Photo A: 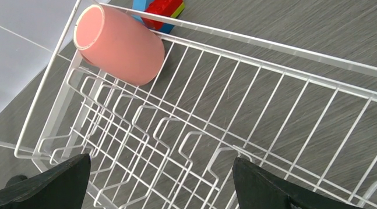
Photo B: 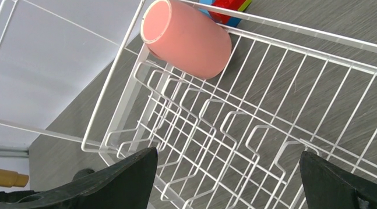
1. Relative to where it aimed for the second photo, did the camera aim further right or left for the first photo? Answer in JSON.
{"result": "right"}
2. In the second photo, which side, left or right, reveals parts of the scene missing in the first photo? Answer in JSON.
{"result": "left"}
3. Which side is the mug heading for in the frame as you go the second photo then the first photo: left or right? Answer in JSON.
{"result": "left"}
